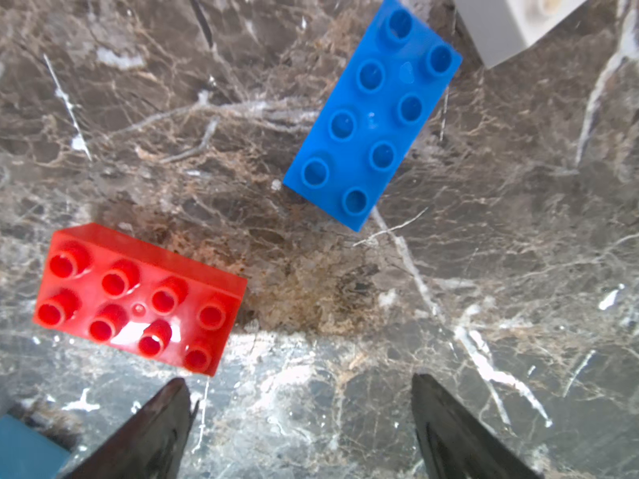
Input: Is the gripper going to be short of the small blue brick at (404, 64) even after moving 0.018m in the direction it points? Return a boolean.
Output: true
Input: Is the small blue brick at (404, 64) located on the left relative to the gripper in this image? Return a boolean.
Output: false
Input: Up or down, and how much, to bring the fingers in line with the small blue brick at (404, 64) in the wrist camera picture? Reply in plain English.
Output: The small blue brick at (404, 64) is 0.096m up.
